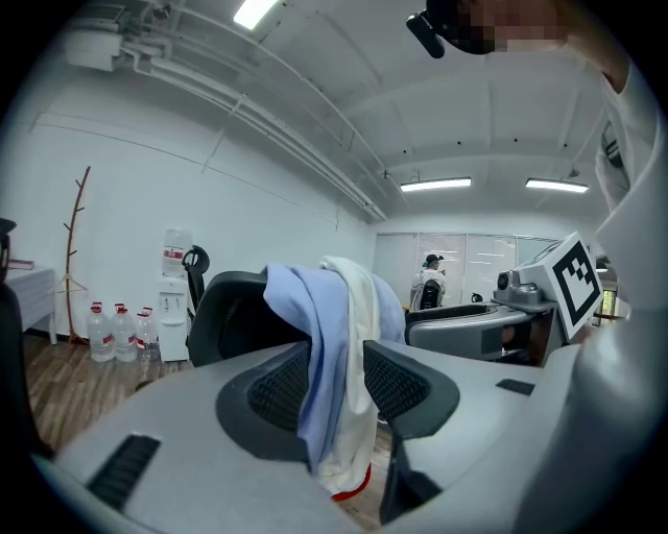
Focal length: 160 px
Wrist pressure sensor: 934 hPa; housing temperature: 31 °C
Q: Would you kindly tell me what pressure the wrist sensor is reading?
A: 934 hPa
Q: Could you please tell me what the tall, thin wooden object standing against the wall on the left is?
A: A coat rack
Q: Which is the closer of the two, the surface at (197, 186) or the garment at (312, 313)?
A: The surface at (197, 186) and the garment at (312, 313) differ in depth, and the closer of them is the garment at (312, 313).
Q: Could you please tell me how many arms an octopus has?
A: Eight arms
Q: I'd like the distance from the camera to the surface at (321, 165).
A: The surface at (321, 165) has a depth from the camera of 2.09 meters.
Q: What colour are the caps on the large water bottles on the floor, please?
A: The caps on the bottles are red.
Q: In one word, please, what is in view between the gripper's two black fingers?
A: Clothing
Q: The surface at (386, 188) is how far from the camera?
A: Seen from the camera, the surface at (386, 188) lies at a depth of 3.59 meters.
